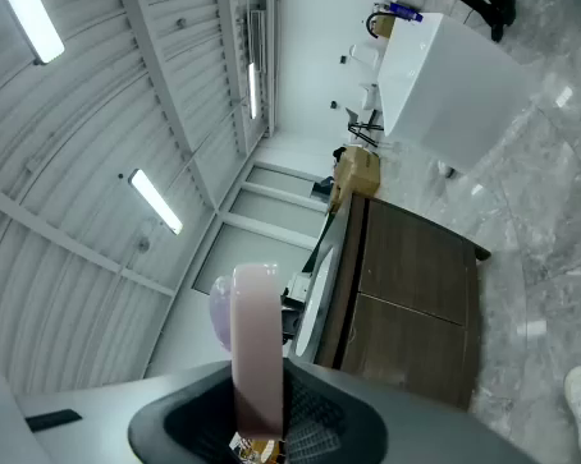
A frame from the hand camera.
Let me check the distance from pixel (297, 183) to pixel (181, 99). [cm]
311.9

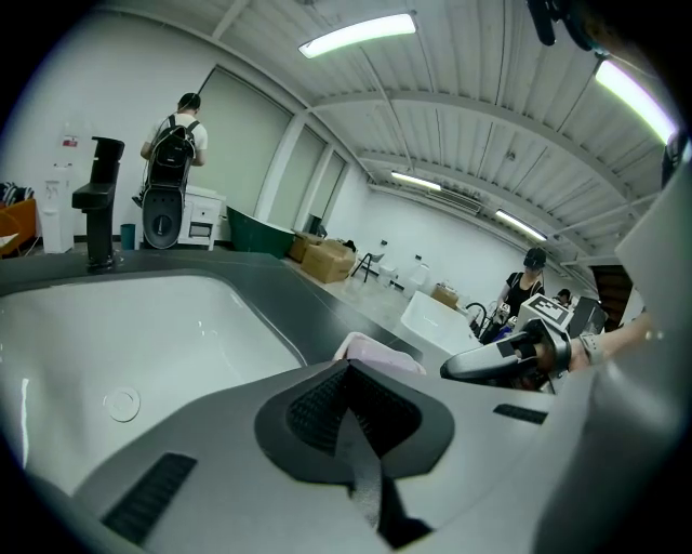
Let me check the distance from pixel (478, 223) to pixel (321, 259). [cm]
385.5

